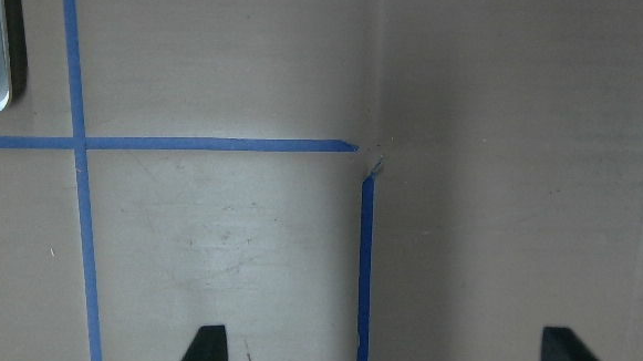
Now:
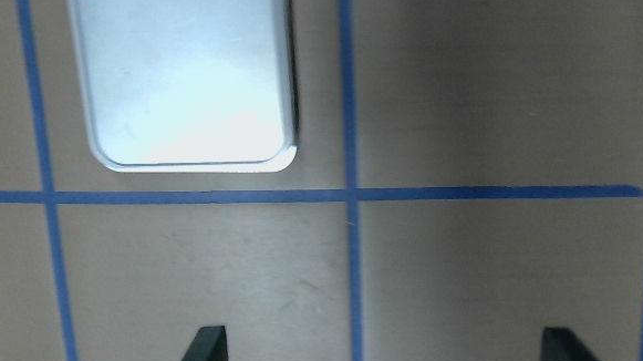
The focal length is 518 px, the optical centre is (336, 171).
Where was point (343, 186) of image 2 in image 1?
[70, 134]
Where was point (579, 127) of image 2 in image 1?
[292, 84]
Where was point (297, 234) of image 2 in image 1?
[28, 180]
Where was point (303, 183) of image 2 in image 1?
[30, 130]
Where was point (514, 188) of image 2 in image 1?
[234, 142]
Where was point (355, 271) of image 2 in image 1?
[88, 218]
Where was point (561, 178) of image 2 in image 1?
[279, 133]
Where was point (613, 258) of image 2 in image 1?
[336, 213]
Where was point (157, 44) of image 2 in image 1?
out of view
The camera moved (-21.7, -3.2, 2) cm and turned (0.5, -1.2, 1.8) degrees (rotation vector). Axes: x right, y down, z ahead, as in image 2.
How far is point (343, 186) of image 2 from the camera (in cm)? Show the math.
Match in image 1: (70, 134)
Lens distortion: small
Without the rotation = (70, 134) rotated by (-0.5, 1.2, -1.8) degrees = (83, 147)
Shift in x = 83 - 343 = -260 px
Pixels from centre = 83 - 336 = -253 px
Depth = (focal length * move right - pixels from centre * move ahead) / shift = (518 * (-21.7) - (-253) * 2) / (-260) = (-11240.6 - (-506)) / (-260) = -10734.6 / (-260) = 41.3 cm
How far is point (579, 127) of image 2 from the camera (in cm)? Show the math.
Match in image 1: (292, 84)
Lens distortion: small
Without the rotation = (292, 84) rotated by (-0.5, 1.2, -1.8) degrees = (300, 90)
Shift in x = 300 - 579 = -279 px
Pixels from centre = 300 - 336 = -36 px
Depth = (focal length * move right - pixels from centre * move ahead) / shift = (518 * (-21.7) - (-36) * 2) / (-279) = (-11240.6 - (-72)) / (-279) = -11168.6 / (-279) = 40.0 cm
